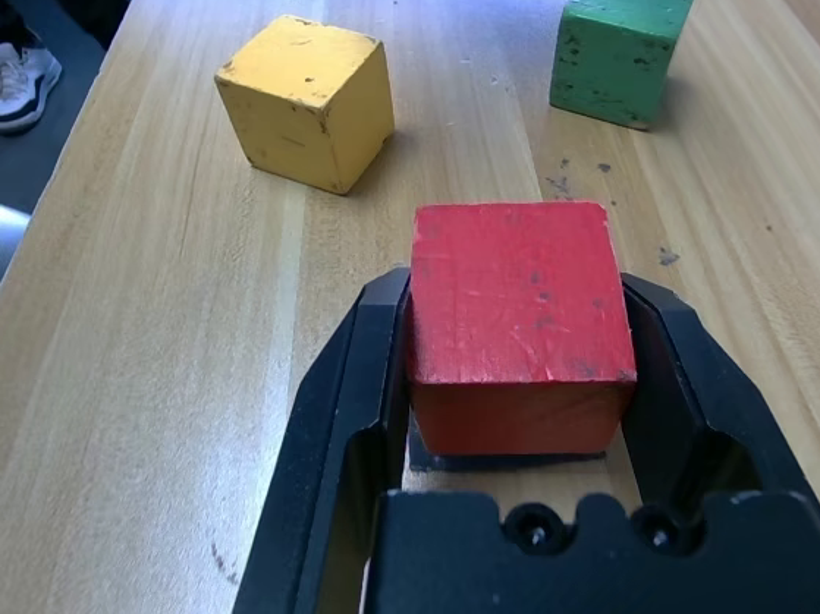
To slide the red block at (522, 361) away from the small matte yellow cube at (304, 90), which way should I push it, left or right, from the camera's view?
Right
If a fog effect that thickens with distance were added to this image, which of the red block at (522, 361) or the green block at (624, 13) would look more washed out?
The green block
If this photo were rotated 180 degrees, would the small matte yellow cube at (304, 90) end up to the right or left of the green block at (624, 13)?
Right
If depth keying removed only the more distant of the red block at (522, 361) and the small matte yellow cube at (304, 90), would the small matte yellow cube at (304, 90) disappear from the picture?
Yes
